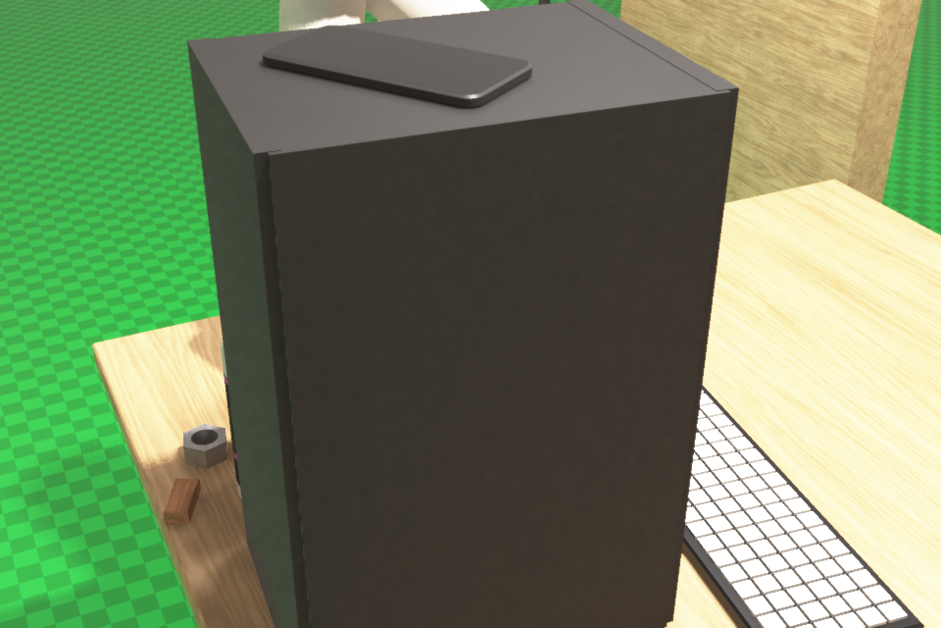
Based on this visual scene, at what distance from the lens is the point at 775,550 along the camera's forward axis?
0.962 m

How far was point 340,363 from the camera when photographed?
26.96 inches

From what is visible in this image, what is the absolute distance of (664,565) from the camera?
0.876m

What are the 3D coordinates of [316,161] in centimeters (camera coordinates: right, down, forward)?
(-8.2, -8.0, 61.8)

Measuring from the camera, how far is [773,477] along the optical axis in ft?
3.433

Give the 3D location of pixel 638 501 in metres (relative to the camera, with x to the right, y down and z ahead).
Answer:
(0.120, 0.133, 0.833)

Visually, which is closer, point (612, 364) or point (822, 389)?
point (612, 364)

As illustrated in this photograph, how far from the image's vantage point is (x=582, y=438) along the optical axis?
0.783 metres

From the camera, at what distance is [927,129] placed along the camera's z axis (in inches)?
138.01

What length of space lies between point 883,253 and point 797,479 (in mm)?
502

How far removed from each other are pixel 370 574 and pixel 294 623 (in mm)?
67

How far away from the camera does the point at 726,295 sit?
53.88 inches

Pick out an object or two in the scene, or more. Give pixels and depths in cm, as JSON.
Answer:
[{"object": "nut", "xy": [205, 445], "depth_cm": 107.8}, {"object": "phone", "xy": [400, 66], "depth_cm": 70.7}]

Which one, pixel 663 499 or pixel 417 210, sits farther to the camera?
pixel 663 499

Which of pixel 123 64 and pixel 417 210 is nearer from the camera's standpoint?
pixel 417 210

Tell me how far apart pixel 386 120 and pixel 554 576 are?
1.197 feet

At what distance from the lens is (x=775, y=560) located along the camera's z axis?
95.2cm

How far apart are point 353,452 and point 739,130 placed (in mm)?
1710
